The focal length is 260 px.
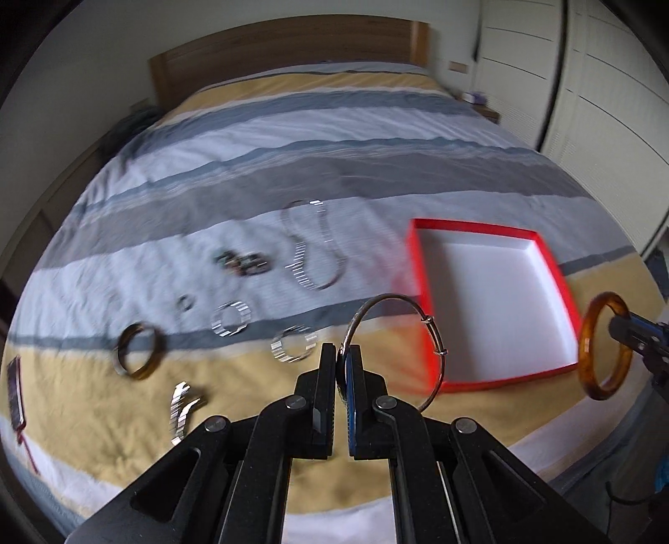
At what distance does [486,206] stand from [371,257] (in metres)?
0.24

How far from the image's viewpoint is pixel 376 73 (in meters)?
1.04

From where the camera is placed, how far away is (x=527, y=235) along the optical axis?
296 millimetres

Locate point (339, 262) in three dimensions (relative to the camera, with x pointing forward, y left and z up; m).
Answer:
(0.305, 0.000, 0.026)

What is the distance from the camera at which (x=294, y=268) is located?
30.1 centimetres

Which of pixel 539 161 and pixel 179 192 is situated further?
pixel 539 161

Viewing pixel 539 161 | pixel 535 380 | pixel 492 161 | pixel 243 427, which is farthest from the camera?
pixel 539 161

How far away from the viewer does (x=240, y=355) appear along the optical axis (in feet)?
0.79

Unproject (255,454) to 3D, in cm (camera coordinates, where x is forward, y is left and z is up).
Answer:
(4.9, 2.0, -4.0)

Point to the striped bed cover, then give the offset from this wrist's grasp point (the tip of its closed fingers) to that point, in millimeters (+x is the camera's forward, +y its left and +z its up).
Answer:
[376, 126], offset (475, -101, 469)

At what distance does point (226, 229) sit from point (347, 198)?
18.8 cm

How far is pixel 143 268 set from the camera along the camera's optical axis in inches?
12.26

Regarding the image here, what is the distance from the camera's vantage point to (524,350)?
0.23 metres

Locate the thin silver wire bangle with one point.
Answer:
(433, 330)

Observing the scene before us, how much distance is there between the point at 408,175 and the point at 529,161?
0.47m

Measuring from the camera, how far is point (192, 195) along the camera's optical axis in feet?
1.40

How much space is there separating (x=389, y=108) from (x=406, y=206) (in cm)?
62.8

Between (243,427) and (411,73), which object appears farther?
(411,73)

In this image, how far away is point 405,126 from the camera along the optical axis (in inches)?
24.13
